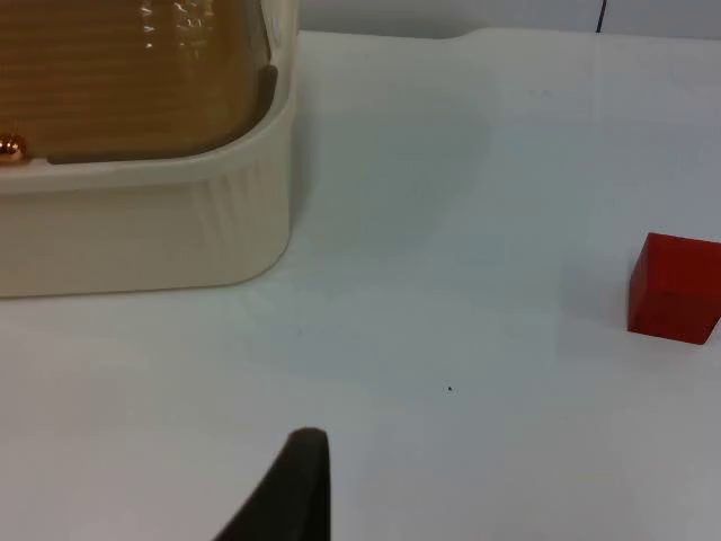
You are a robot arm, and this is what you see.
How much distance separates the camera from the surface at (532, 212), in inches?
That's 21.5 inches.

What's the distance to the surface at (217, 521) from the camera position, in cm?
Depth: 39.3 centimeters.

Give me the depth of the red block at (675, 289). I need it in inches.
Depth: 16.8 inches.

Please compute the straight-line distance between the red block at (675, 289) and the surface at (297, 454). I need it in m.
It comes to 0.384 meters.

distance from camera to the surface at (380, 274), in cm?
Its depth is about 51.0 centimeters.

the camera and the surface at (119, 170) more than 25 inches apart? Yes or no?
No.

